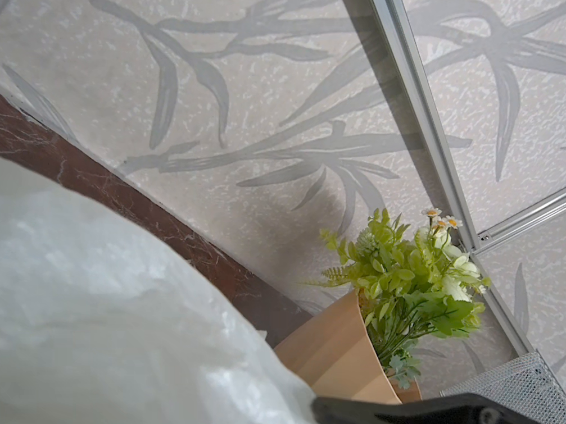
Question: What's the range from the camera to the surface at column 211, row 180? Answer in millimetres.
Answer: Around 598 millimetres

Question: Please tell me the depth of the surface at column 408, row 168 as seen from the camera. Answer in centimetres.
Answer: Around 66.8 centimetres

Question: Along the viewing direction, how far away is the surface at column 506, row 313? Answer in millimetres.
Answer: Around 716 millimetres

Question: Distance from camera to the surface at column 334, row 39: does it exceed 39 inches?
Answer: No

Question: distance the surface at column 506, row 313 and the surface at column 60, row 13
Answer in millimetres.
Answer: Around 828 millimetres

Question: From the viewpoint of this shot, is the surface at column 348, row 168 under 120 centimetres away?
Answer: Yes

